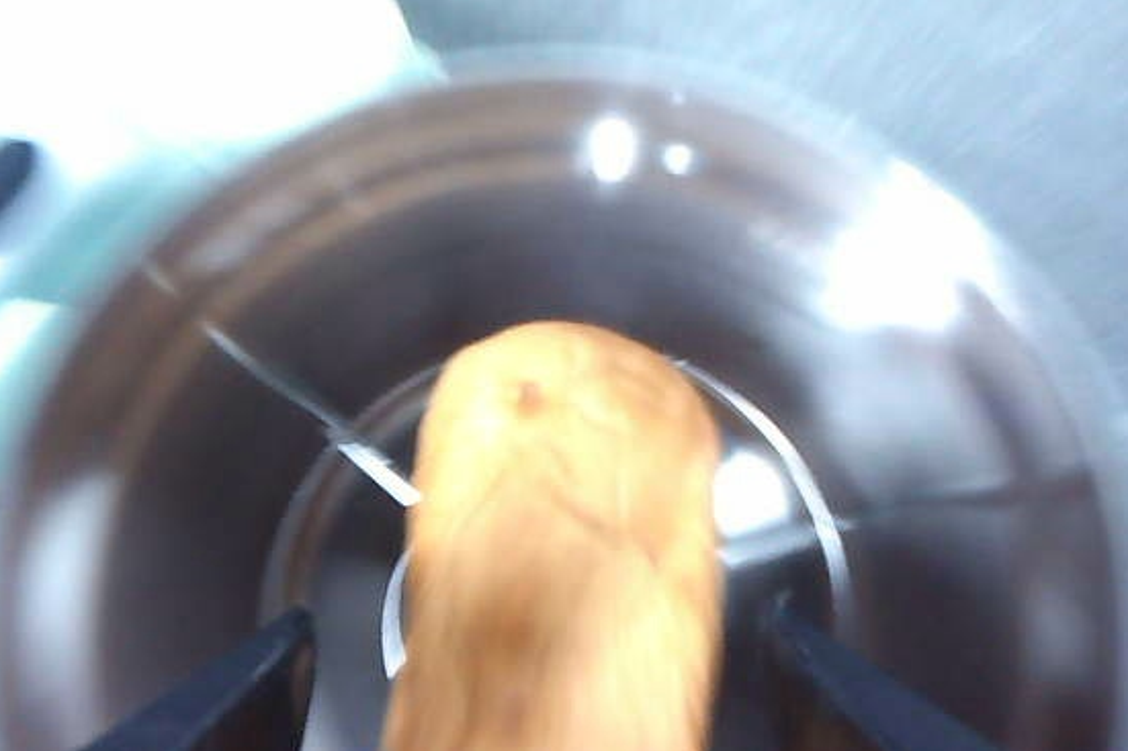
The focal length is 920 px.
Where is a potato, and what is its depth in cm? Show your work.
Position in the image: (547, 731)
Opposite edges: (408, 607), (719, 643)
Span in the image = √((719 − 408)² + (643 − 607)²) = 313 px
Physical span ≈ 4.3 cm
Distance = focal length × physical span / span in the image = 920 × 4.3 / 313 = 12.6 cm
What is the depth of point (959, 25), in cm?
28.1
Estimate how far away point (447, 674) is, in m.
0.123
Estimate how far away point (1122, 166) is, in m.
0.268
